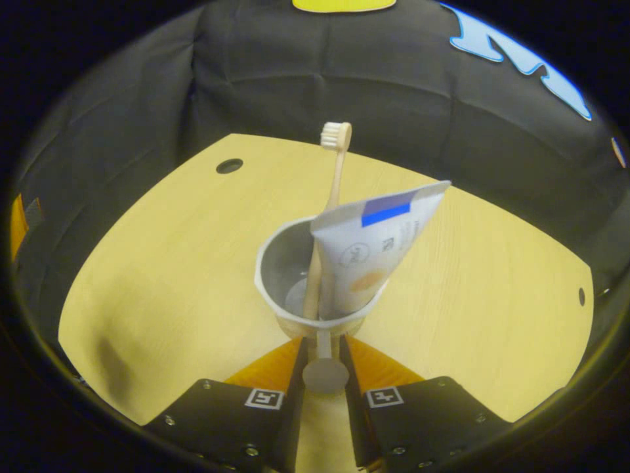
Is it the case that the spot at <297, 346> is closer to the camera than the wooden desktop at <167, 263>? Answer: Yep.
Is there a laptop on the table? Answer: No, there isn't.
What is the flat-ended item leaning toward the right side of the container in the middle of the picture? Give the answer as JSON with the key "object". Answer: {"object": "squeeze tube"}
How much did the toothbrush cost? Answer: I can't tell the toothbrush's price from a photo.
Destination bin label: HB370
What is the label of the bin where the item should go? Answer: The item should go in the bin labelled HB370.
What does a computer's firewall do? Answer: A firewall monitors network traffic and blocks connections that aren't allowed.
